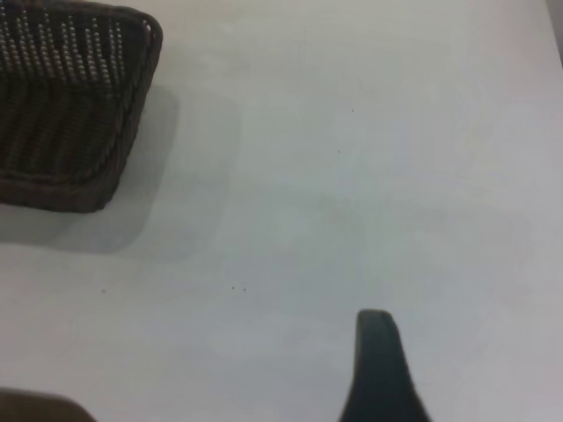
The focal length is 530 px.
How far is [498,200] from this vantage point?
0.517 meters

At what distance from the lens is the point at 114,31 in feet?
1.610

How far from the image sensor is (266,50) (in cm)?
60.9

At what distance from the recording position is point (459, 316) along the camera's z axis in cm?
45.3

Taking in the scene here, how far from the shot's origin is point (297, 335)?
0.437 m

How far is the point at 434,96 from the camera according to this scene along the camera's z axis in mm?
585

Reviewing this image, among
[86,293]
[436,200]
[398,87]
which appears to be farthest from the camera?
[398,87]

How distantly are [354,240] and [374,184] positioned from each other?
6.8 centimetres

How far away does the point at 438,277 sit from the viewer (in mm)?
471

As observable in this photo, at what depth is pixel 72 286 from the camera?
450 mm

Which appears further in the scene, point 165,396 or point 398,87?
point 398,87

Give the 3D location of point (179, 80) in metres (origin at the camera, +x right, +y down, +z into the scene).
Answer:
(-0.104, -0.146, 0.579)

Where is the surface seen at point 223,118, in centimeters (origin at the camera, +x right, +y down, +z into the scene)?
(-5.6, -10.1, 55.4)

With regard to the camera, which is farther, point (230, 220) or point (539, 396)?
point (230, 220)

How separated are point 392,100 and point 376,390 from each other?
1.716 feet

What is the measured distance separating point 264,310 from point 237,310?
2.2 centimetres

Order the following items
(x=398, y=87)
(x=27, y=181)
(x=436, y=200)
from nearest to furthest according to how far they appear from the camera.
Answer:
(x=27, y=181) < (x=436, y=200) < (x=398, y=87)

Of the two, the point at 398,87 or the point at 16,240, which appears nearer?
the point at 16,240

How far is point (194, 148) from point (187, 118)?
40mm

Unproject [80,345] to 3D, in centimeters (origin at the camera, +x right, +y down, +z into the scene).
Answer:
(-15.4, 10.2, 42.5)

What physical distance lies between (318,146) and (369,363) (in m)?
0.453

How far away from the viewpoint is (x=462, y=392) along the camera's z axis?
421mm

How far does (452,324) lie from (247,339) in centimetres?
17.1
